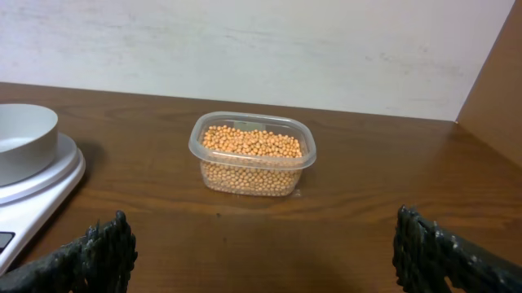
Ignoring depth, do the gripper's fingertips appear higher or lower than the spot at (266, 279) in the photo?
Higher
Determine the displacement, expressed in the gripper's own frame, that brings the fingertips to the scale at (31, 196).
Left: 24.2 cm / down: 9.4 cm / forward: 15.7 cm
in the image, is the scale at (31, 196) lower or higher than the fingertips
Higher
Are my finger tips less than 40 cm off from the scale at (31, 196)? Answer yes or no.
Yes
